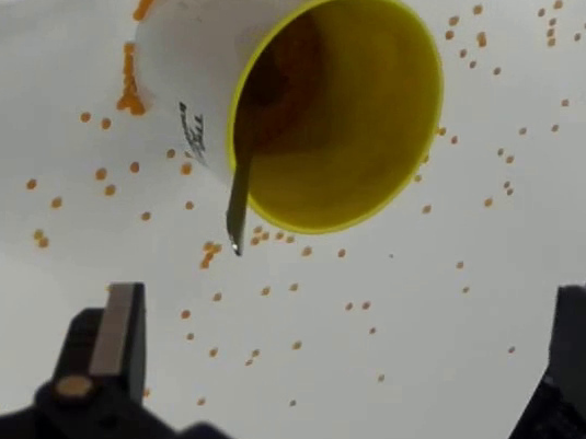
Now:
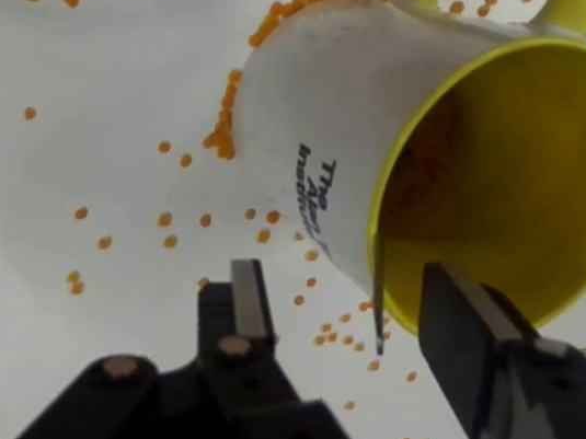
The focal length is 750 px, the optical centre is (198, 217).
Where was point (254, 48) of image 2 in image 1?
[139, 22]
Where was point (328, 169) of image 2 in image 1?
[198, 120]
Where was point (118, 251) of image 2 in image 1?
[69, 207]
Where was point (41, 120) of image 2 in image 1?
out of view
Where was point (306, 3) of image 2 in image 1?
out of view
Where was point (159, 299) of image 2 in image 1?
[112, 237]
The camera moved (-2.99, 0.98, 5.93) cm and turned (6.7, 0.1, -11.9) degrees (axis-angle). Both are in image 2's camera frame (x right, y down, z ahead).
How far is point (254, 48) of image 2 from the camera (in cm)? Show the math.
Same point in image 1: (139, 22)
Lens distortion: small
Corrected for the turn = (139, 22) rotated by (-6.7, -0.1, 11.9) degrees = (171, 105)
Shift in x = 171 - 254 = -83 px
Pixels from centre = 171 - 198 = -27 px
Depth = (focal length × move right - pixels from centre × move ahead) / shift = (750 × (-2.99) - (-27) × 5.93) / (-83) = (-2242.5 - (-160.11)) / (-83) = -2082.39 / (-83) = 25.1 cm
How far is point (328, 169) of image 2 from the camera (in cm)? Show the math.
Same point in image 1: (198, 120)
Lens distortion: small
Corrected for the turn = (198, 120) rotated by (-6.7, -0.1, 11.9) degrees = (208, 210)
Shift in x = 208 - 328 = -120 px
Pixels from centre = 208 - 198 = 10 px
Depth = (focal length × move right - pixels from centre × move ahead) / shift = (750 × (-2.99) - 10 × 5.93) / (-120) = (-2242.5 - 59.3) / (-120) = -2301.8 / (-120) = 19.2 cm
